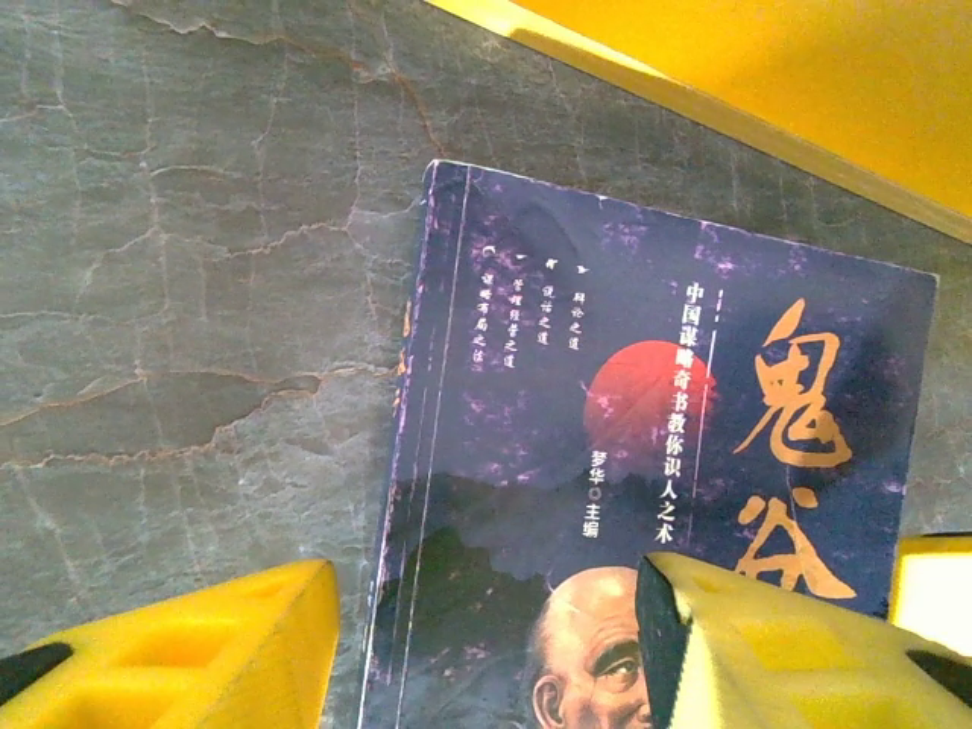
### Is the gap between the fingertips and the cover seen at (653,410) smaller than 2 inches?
No

